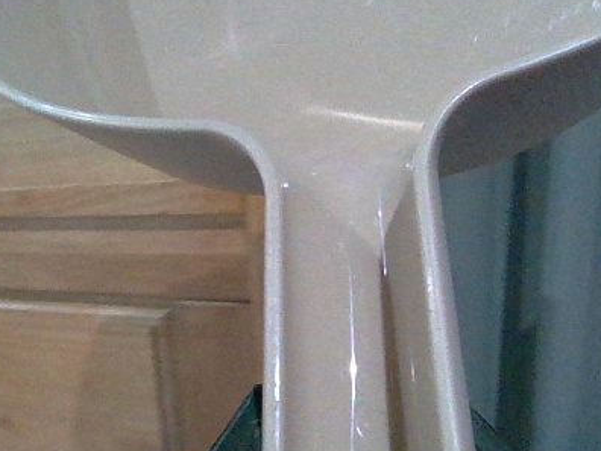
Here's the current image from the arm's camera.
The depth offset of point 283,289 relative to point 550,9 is -8.9 centimetres.
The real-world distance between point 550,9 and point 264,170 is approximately 12.3 centimetres.
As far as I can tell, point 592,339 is 76.7 centimetres from the camera.
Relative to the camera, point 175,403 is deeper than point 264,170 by 41.1 centimetres.
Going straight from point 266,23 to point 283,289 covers 13.6 centimetres.
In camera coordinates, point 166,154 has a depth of 12.1 centimetres.
